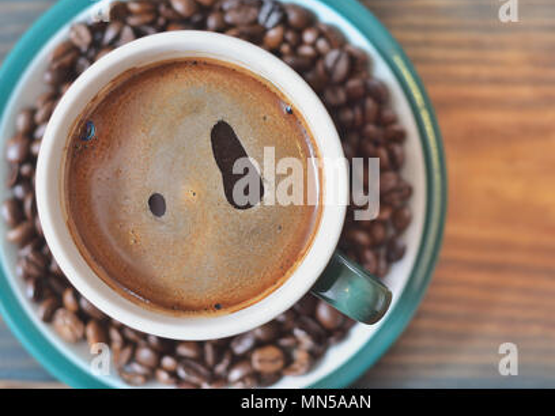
<question>Is the cup handle nearer to the point the photo was taken from than the roasted coffee bean at pixel 240,2?</question>
<answer>Yes.</answer>
<question>What's the depth to the spot at pixel 313,339? Use m.</question>
<answer>~0.274 m.</answer>
<question>Judging from the image, how far is the roasted coffee bean at pixel 240,2 from the spot at pixel 361,93? Use m.</question>
<answer>~0.042 m.</answer>
<question>Give an estimate of the distance between the spot at pixel 550,224 and the cup handle at pixel 352,290. Use m.</question>
<answer>~0.093 m.</answer>
<question>What depth would a depth sensor at the camera report for the spot at pixel 550,224? Use m.</question>
<answer>~0.298 m.</answer>
<question>For this image, is the spot at pixel 361,93 less than 0.1 m away from the camera?</question>
<answer>No.</answer>
<question>Could you estimate how far the spot at pixel 25,57 is from the camera? Use m.</question>
<answer>~0.267 m.</answer>
